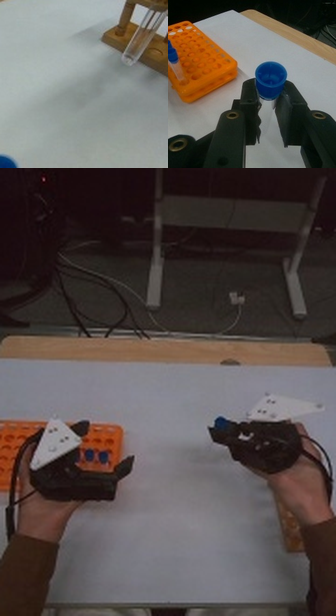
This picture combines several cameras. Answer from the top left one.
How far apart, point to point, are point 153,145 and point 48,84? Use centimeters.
Somewhere around 13.0 cm.
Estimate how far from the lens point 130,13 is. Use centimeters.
40.1 cm.
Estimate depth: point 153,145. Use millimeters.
About 304 mm.
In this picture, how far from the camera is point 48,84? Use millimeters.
Looks like 335 mm.
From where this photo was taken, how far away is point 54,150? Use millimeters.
Point 54,150 sits about 270 mm away.
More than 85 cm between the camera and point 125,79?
Nope
